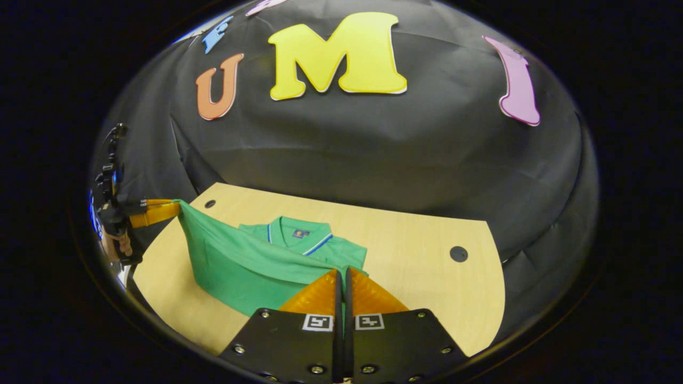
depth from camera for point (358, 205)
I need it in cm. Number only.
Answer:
52.2
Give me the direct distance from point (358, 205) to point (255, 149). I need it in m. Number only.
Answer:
0.391
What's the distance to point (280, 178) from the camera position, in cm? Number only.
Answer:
53.9
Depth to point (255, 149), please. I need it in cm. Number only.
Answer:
48.0
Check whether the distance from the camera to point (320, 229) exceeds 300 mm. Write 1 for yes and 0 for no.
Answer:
1
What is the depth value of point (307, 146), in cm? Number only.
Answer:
43.2
